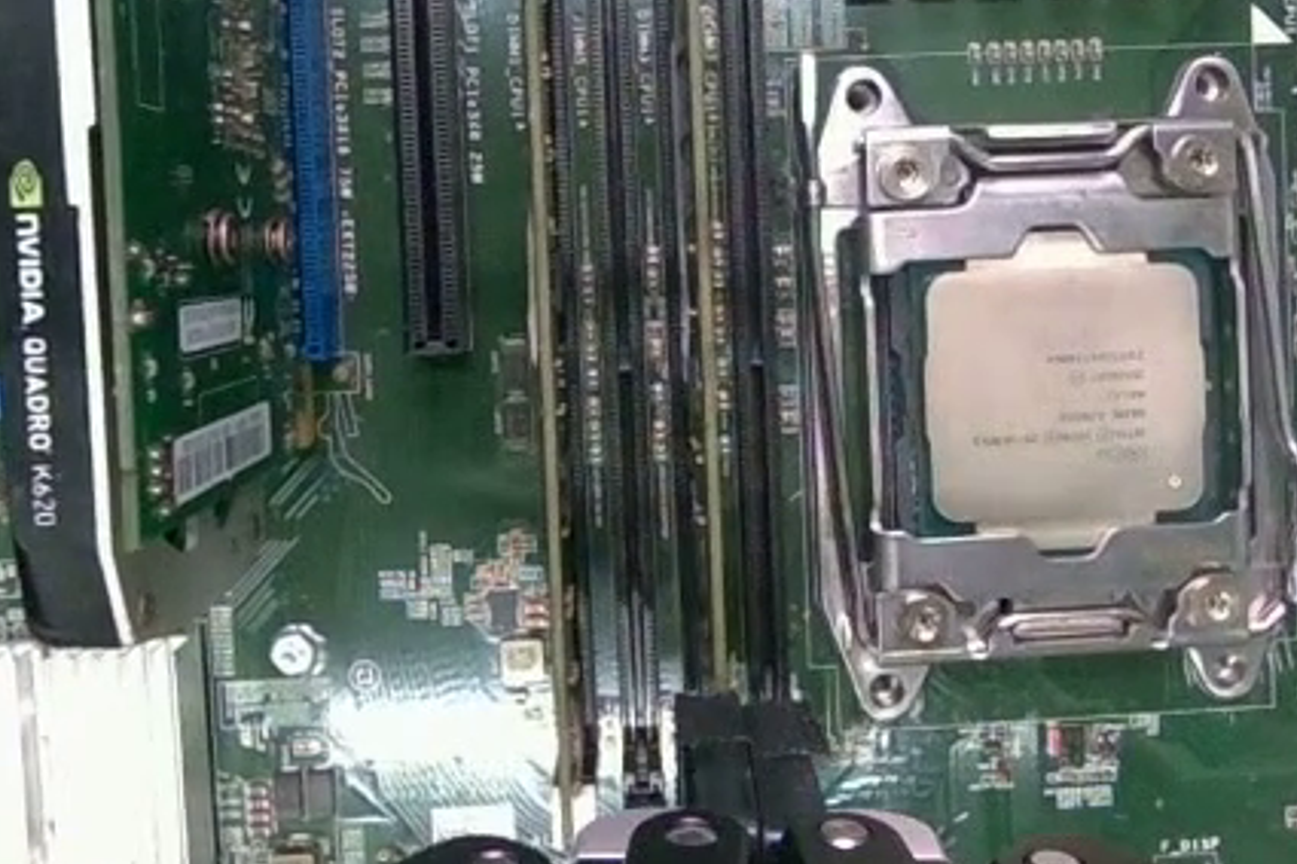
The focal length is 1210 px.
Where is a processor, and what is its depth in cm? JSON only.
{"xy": [1069, 398], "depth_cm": 18.5}
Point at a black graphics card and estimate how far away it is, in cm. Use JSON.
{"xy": [47, 151], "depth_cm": 11.9}
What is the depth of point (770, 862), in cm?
11.9
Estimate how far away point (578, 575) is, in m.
0.188
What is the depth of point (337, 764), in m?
0.190
